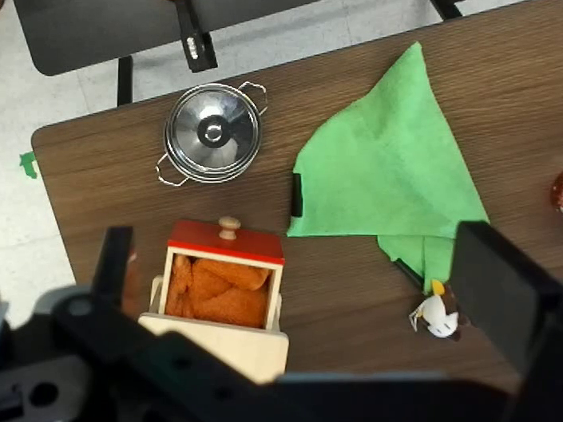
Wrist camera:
Question: distance from camera to the small toy bird near <438, 313>?
Answer: 63.2cm

Question: distance from camera to pixel <330, 357>?
Answer: 70.8cm

Question: distance from camera to the black bench near <85, 14>?
Answer: 57.1cm

Question: distance from camera to pixel <247, 334>?
Answer: 56.0cm

Question: distance from camera to pixel <79, 376>?
Answer: 10.9cm

Question: distance from camera to pixel <559, 174>?
Answer: 64.6cm

